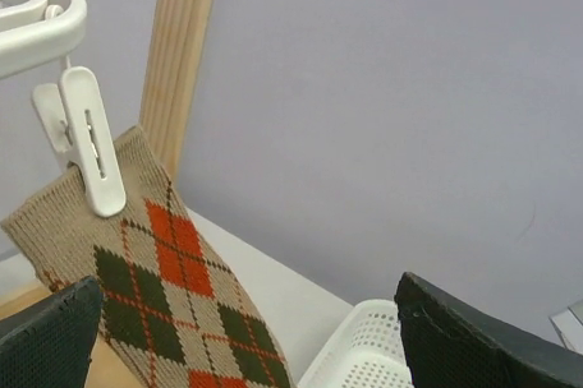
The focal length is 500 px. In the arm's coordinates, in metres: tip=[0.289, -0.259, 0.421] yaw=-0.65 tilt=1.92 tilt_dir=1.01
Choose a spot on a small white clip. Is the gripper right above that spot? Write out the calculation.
Small white clip: at (91, 143)
Where the gripper would land: below the picture
Offset right in the picture ≈ -0.060 m
Offset up in the picture ≈ 0.050 m
Picture right, in the arm's axes = (cos(yaw), sin(yaw)) = (cos(-0.65), sin(-0.65)) = (0.796, -0.605)
Picture up, in the arm's axes = (-sin(yaw), cos(yaw)) = (0.605, 0.796)
Move = offset right × picture right + offset up × picture up = -0.060 × (0.796, -0.605) + 0.050 × (0.605, 0.796) = (-0.018, 0.076) m
Target = tip + move = (0.289, -0.259) + (-0.018, 0.076) = (0.271, -0.183) m
Distance to move = √((-0.018)² + 0.076²) = 0.078 m
Lined up (within 0.02 m)? 0.078 ≥ 0.02, so no
